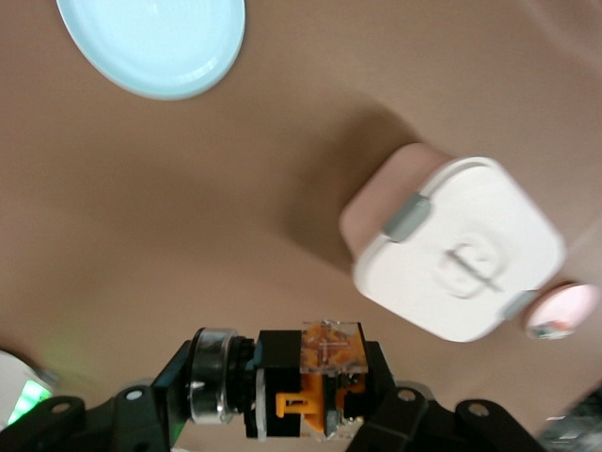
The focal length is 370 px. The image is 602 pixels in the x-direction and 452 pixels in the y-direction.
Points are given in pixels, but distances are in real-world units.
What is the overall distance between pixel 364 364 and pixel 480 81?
1.838 ft

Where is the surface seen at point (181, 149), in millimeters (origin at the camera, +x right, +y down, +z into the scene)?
(-163, -107, 483)

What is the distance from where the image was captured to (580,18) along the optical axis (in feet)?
1.762

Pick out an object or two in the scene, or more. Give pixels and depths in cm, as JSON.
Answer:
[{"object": "orange switch", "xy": [320, 372], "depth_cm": 11.9}]

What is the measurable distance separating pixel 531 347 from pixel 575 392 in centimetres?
48.2

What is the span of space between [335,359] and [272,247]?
1.586ft

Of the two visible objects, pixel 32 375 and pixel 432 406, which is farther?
pixel 32 375

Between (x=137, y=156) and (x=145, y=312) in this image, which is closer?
(x=137, y=156)

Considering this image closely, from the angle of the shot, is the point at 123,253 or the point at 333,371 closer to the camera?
the point at 333,371

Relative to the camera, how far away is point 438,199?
1.451 ft

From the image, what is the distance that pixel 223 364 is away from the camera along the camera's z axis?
12.7 centimetres

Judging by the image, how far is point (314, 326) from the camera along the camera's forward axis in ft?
0.480

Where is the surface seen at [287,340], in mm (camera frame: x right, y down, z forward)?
(-6, 41, 136)

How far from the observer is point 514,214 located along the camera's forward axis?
50.0cm

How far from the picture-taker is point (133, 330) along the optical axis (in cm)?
61.5

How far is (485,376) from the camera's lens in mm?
1050

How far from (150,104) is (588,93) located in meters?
0.695

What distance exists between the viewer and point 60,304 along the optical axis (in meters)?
0.553
